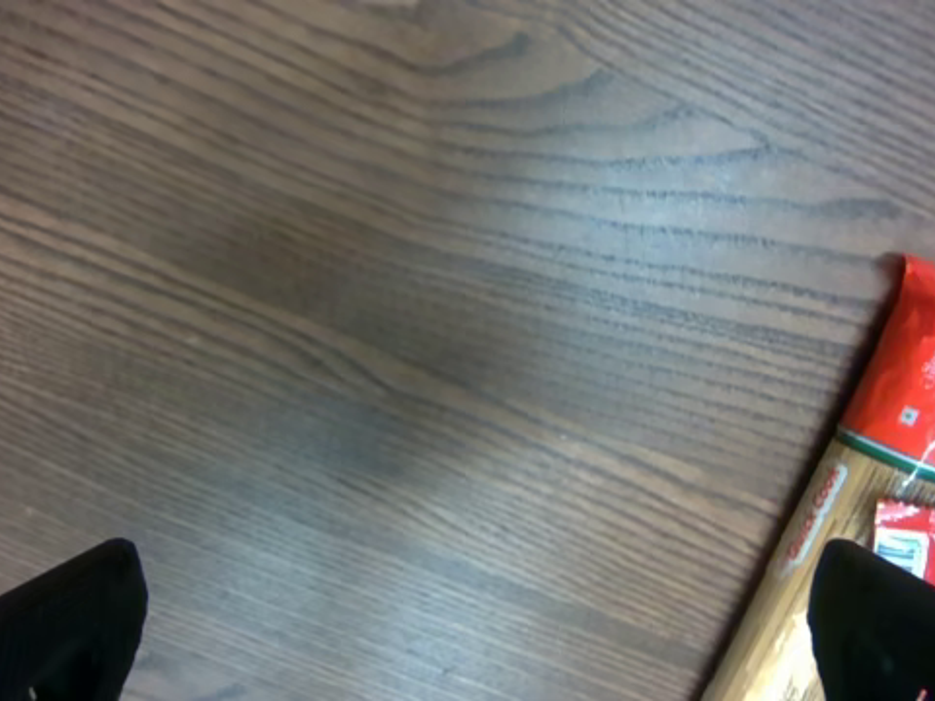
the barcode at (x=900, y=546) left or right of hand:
right
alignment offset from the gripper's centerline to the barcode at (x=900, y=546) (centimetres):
14.9 right, 8.2 down
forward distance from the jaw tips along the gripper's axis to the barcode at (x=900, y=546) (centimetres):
9.3
